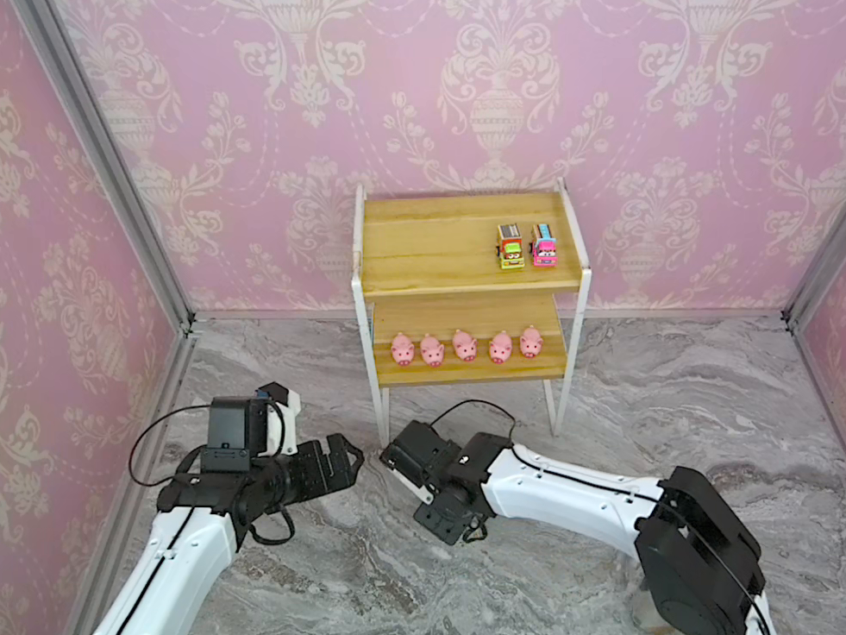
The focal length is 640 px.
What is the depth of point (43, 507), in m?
0.87
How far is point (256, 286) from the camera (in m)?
1.23
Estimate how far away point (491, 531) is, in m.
0.95
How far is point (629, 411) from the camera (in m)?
1.10
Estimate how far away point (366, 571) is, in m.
0.92
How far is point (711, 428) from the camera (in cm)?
107.4
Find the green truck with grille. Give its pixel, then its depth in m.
(510, 247), 0.810 m
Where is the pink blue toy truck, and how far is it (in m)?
(543, 249), 0.811 m
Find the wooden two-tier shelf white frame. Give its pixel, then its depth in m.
(463, 285), 0.812 m
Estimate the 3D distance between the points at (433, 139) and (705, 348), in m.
0.62
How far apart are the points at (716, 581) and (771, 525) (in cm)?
49.8
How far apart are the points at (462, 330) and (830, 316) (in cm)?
71.3
